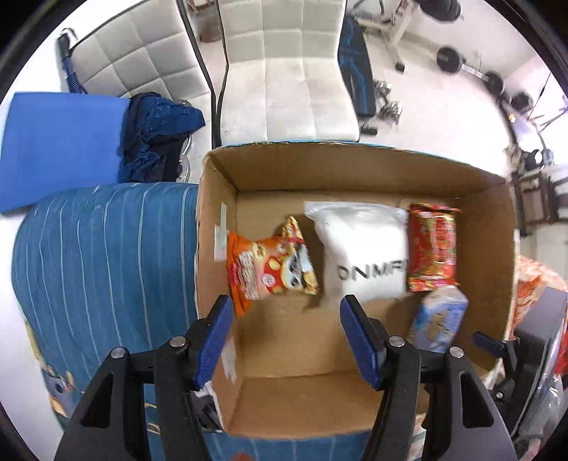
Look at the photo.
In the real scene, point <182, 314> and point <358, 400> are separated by 9.3 in, point to point.
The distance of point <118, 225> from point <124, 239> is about 0.9 in.
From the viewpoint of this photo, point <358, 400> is 7.2 in away.
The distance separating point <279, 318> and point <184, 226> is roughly 6.4 in.
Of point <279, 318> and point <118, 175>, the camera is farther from point <118, 175>.
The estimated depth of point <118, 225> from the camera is 9.4 in.
